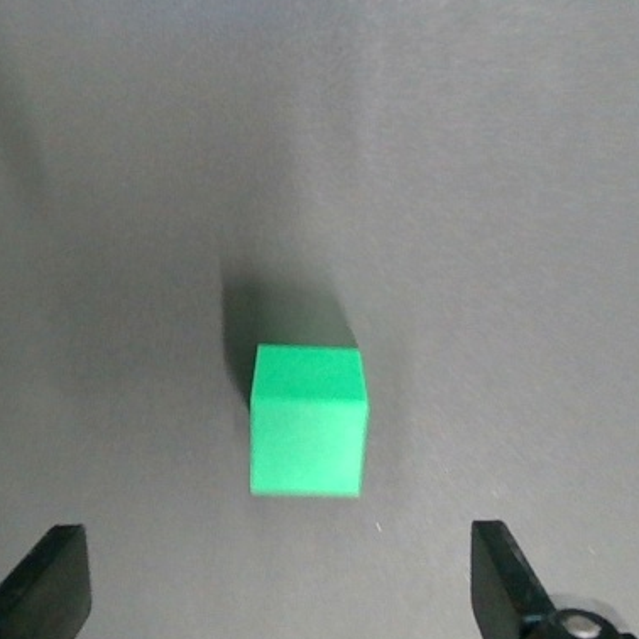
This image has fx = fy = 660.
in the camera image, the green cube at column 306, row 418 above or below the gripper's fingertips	above
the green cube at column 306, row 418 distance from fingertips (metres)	0.04
